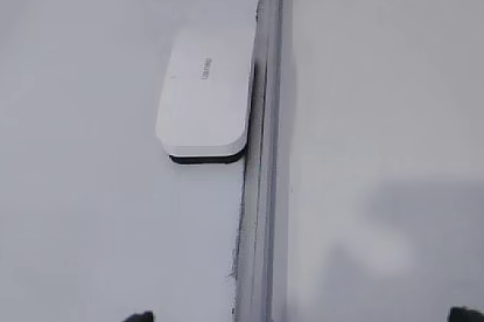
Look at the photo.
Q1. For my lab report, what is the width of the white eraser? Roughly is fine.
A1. 6 centimeters

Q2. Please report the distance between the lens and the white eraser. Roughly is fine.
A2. 40 centimeters

